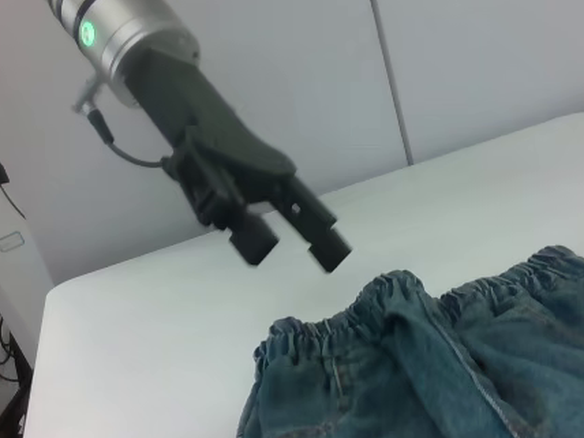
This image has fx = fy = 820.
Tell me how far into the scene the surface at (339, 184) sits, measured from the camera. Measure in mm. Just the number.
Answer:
859
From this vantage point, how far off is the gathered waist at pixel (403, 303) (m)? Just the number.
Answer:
0.481
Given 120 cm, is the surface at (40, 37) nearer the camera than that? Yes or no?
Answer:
yes
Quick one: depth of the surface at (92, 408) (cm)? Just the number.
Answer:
54.5
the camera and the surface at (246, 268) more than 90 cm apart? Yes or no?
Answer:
no
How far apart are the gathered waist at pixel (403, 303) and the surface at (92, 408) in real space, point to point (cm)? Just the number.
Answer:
22.0
